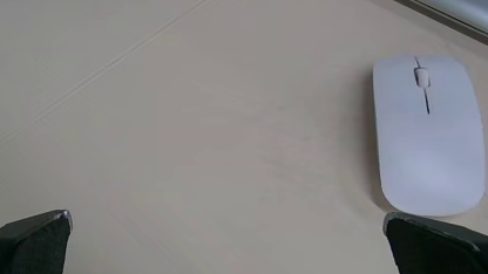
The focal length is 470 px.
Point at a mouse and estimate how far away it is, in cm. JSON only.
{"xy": [428, 134], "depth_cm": 26.8}
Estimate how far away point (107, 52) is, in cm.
37.3
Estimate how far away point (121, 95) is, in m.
0.348
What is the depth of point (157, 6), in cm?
38.5
